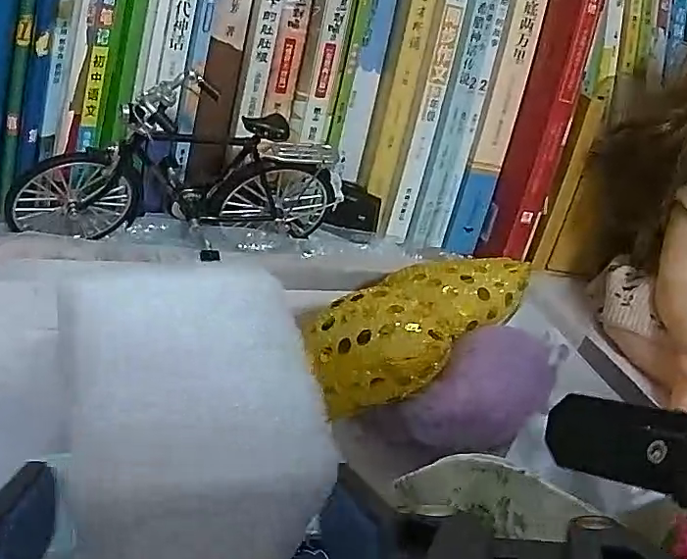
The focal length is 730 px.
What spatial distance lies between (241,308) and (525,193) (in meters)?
0.351

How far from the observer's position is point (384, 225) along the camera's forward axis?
477mm

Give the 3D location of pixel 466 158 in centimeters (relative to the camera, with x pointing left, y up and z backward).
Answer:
(-8.1, 7.8, -46.8)

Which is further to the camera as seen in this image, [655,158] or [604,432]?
[655,158]

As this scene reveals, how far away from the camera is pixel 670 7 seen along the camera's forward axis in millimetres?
487

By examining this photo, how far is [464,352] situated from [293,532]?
5.69 inches

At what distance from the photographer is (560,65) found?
0.425 metres

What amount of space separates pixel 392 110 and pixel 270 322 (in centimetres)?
32.9

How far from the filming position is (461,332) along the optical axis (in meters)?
0.274

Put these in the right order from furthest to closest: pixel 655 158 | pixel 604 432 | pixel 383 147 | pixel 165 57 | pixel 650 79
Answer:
pixel 650 79
pixel 383 147
pixel 655 158
pixel 165 57
pixel 604 432

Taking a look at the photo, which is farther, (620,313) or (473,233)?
(473,233)

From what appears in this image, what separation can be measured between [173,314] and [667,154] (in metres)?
0.359

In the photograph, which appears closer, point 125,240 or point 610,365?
point 610,365

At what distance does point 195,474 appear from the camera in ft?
0.383

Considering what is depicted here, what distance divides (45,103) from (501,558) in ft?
1.032

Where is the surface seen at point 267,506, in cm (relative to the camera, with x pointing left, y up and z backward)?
(1.2, -3.9, -12.3)

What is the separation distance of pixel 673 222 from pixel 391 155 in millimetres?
183

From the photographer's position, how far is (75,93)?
1.103 ft

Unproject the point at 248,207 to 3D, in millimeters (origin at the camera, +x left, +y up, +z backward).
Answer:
(51, 39, -391)

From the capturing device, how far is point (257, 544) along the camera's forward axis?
0.427 feet

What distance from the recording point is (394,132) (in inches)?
17.92

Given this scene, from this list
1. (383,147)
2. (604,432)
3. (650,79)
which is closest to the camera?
(604,432)

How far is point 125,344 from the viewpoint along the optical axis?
12.9cm
